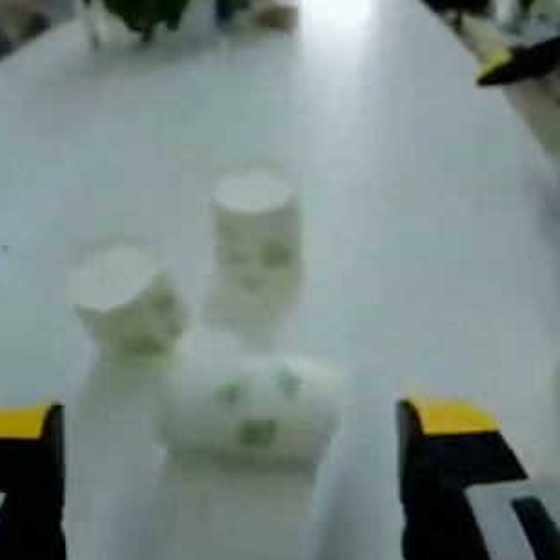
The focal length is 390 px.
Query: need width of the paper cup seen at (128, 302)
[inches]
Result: 2.0 in
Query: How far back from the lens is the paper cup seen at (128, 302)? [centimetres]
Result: 18.5 cm
